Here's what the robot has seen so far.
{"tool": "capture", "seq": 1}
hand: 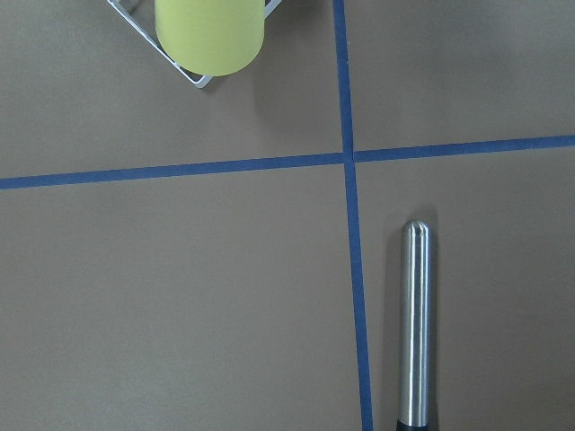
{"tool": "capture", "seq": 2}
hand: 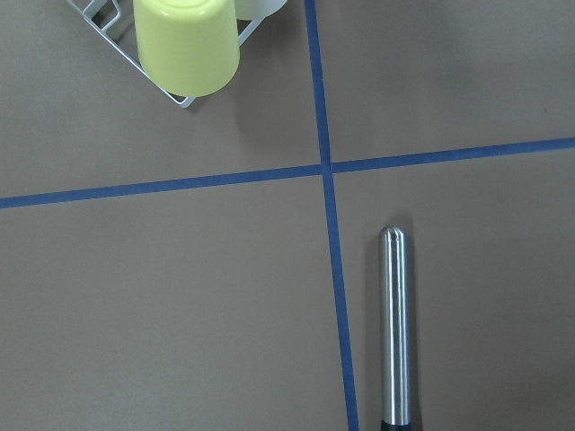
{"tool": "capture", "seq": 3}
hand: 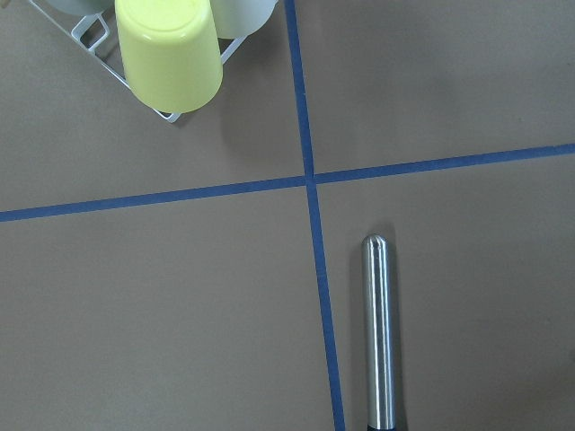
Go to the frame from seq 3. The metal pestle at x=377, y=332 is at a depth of 38.1 cm.
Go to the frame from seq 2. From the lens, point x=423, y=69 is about 39.0 cm away.
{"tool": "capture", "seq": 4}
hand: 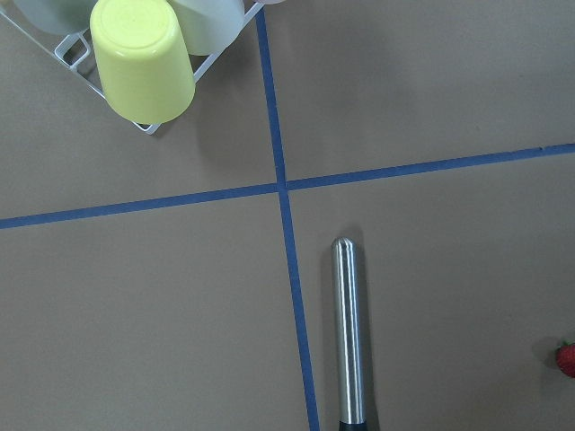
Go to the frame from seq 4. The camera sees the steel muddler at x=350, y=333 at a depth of 39.9 cm.
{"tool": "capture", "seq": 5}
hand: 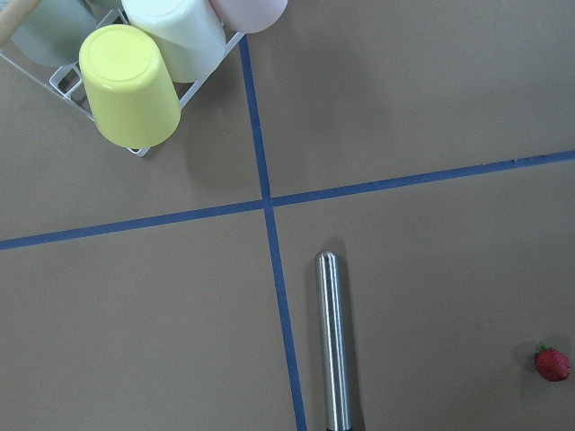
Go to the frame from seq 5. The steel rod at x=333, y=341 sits 41.5 cm from the camera.
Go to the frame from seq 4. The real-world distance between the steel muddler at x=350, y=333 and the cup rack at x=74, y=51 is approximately 40.5 cm.
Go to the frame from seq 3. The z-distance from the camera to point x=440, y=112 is 40.2 cm.
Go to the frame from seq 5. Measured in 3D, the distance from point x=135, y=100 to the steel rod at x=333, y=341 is 28.4 cm.
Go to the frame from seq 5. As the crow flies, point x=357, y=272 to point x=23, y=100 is 41.7 cm.
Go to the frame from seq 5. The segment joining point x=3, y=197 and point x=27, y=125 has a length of 8.3 cm.
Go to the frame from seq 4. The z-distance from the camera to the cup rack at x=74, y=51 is 43.8 cm.
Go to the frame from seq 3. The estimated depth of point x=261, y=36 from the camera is 41.1 cm.
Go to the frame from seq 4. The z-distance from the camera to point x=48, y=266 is 42.8 cm.
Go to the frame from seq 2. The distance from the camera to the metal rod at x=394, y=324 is 37.2 cm.
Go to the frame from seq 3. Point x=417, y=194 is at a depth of 40.0 cm.
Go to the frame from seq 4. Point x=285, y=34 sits 43.8 cm from the camera.
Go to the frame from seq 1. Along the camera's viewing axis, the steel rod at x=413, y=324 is 35.6 cm out.
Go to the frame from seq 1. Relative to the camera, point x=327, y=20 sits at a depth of 37.1 cm.
